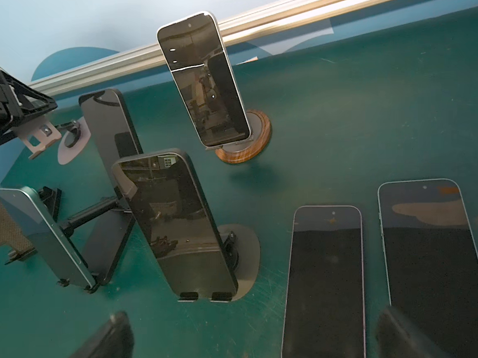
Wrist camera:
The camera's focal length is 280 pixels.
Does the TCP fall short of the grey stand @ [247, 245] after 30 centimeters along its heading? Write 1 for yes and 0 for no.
0
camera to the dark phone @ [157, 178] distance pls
approx. 21.7 centimeters
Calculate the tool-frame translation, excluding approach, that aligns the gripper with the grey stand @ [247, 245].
right 0.3 centimeters, down 13.5 centimeters
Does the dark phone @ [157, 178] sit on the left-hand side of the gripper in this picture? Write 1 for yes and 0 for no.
1
